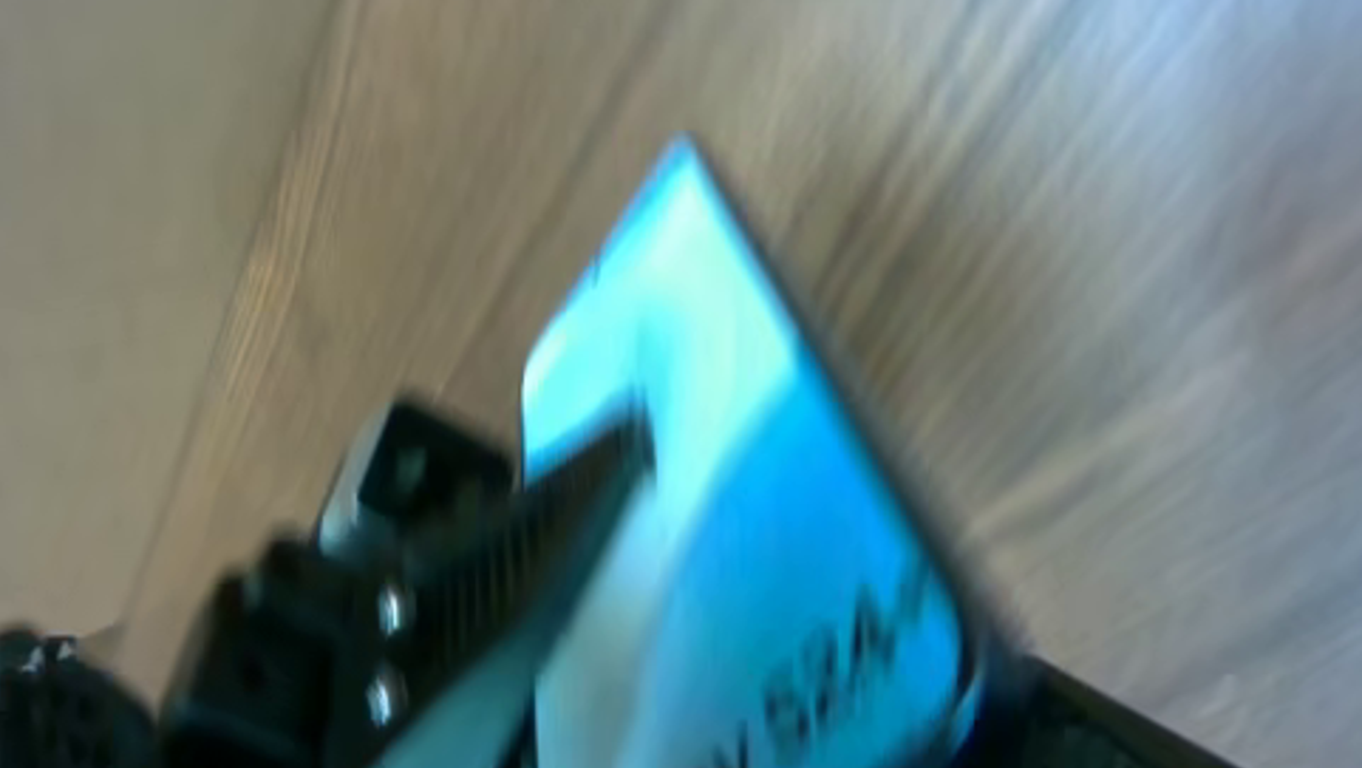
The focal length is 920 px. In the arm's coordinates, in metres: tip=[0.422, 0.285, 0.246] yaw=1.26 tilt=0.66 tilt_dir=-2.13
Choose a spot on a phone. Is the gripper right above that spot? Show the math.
Phone: pixel (771, 684)
Spot straight below the gripper: (716, 572)
Offset right in the picture ~ 0.014 m
Offset up in the picture ~ -0.004 m
Picture right, in the arm's axes = (cos(yaw), sin(yaw)) = (cos(1.26), sin(1.26)) = (0.306, 0.952)
Picture up, in the arm's axes = (-sin(yaw), cos(yaw)) = (-0.952, 0.306)
Move = offset right * picture right + offset up * picture up = 0.014 * (0.306, 0.952) + (-0.004) * (-0.952, 0.306) = (0.008, 0.012) m
New position = tip + move = (0.422, 0.285) + (0.008, 0.012) = (0.430, 0.297) m
Distance to move = sqrt(0.008**2 + 0.012**2) = 0.014 m
Lined up (within 0.02 m)? 0.014 < 0.02, so yes
